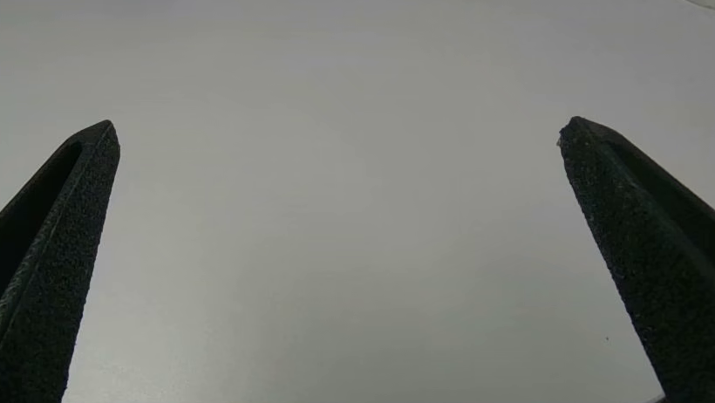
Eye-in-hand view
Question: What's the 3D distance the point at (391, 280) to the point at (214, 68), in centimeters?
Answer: 19.3 centimeters

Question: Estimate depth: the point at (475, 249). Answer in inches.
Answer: 10.7 inches

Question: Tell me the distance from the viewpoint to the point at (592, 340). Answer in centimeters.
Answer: 24.4 centimeters

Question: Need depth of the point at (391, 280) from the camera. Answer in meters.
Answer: 0.257 meters

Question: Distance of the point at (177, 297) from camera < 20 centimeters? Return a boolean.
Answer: False

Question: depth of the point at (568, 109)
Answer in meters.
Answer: 0.348 meters

